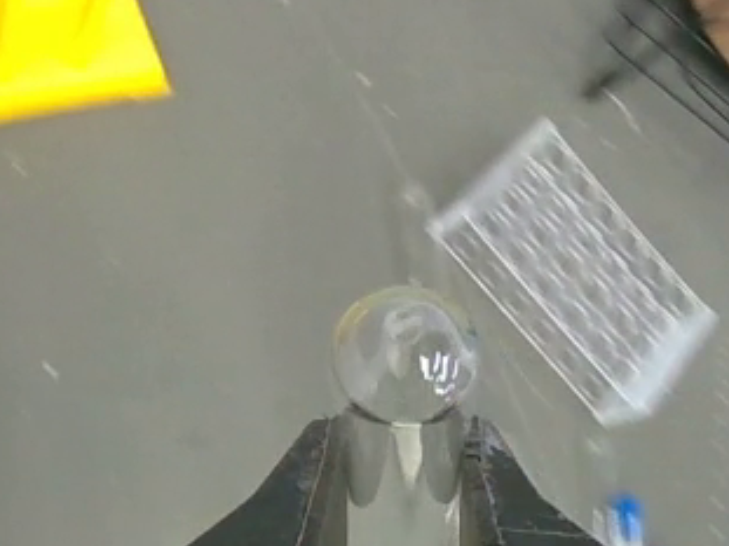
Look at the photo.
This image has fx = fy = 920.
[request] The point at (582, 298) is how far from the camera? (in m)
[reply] Approximately 0.436 m.
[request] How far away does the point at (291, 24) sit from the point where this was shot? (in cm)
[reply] 45.1 cm.
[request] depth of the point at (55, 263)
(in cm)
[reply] Somewhere near 37.3 cm.
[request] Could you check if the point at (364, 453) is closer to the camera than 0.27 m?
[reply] Yep.
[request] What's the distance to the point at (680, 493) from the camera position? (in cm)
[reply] I'd estimate 46.5 cm.
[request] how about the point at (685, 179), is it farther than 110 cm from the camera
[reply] Nope.
